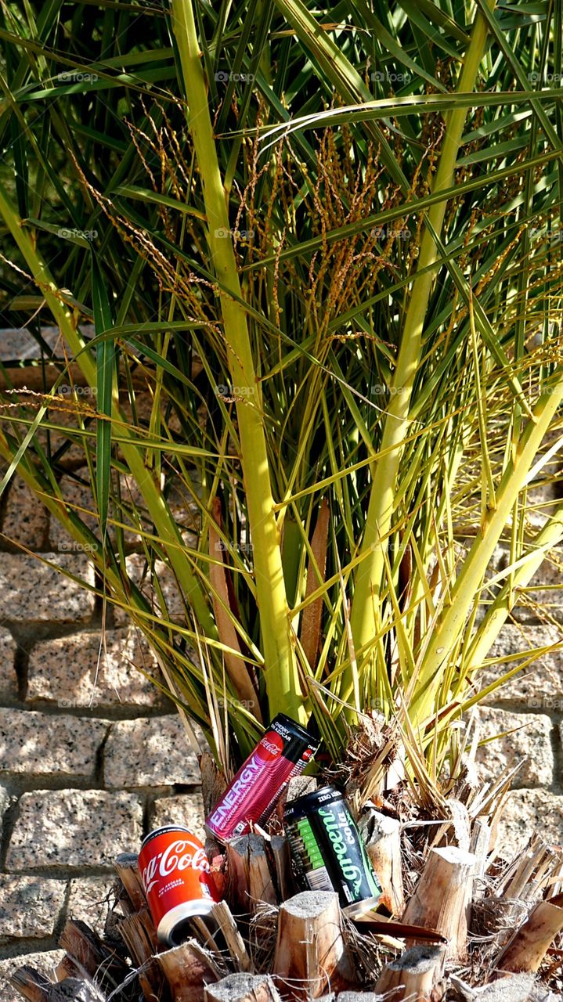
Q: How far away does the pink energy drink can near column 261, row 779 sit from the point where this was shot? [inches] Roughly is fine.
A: 45 in
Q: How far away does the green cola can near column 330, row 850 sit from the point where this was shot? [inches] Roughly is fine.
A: 42 in
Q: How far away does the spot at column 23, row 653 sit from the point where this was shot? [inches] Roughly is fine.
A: 67 in
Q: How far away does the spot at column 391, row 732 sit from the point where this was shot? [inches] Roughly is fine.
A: 45 in
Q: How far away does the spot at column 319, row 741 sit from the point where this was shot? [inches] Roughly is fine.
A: 46 in
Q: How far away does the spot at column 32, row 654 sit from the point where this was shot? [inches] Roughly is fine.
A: 66 in
